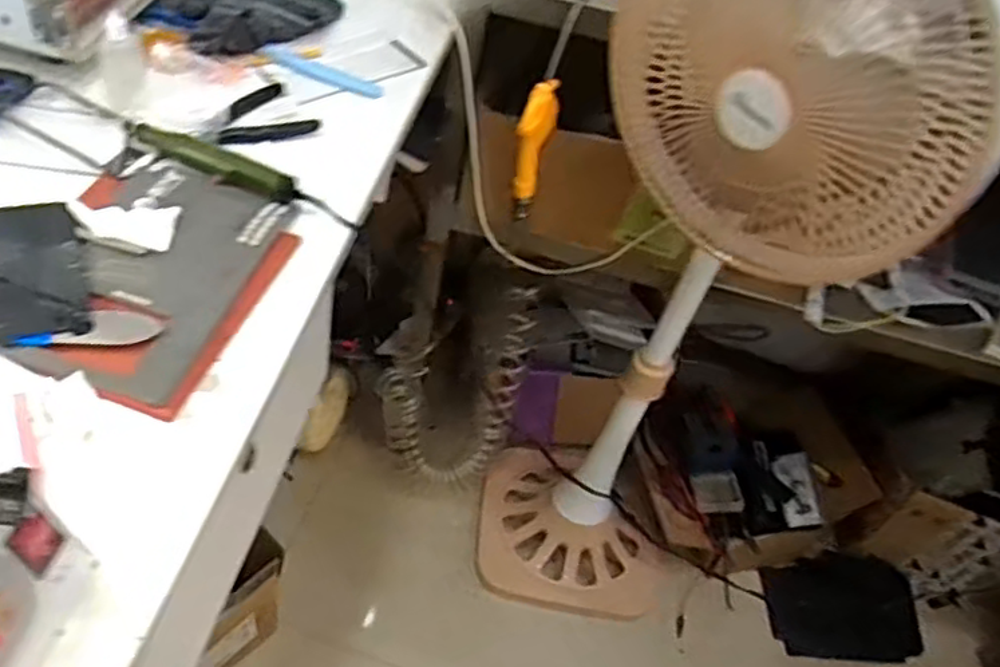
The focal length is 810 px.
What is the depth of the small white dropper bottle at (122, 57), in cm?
65.9
